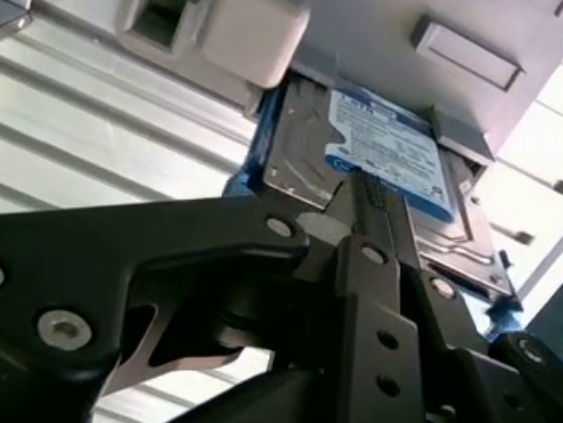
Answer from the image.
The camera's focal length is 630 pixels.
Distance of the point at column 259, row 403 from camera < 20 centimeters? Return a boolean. true
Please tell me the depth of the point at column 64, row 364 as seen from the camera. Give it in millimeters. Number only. 72
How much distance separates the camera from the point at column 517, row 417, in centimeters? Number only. 8.7
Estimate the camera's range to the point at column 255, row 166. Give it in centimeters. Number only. 22.2
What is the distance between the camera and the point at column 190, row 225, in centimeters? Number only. 10.7
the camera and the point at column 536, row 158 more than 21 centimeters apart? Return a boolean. true
